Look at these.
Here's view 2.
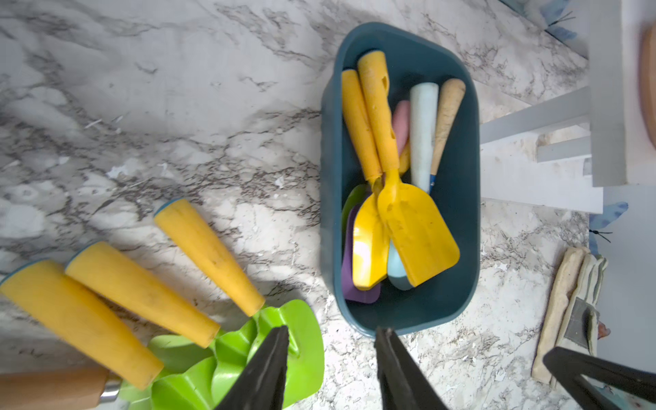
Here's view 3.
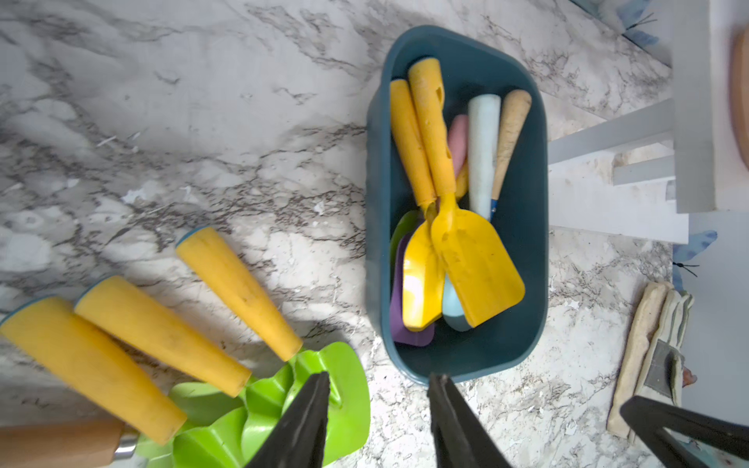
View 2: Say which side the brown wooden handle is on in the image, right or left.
Left.
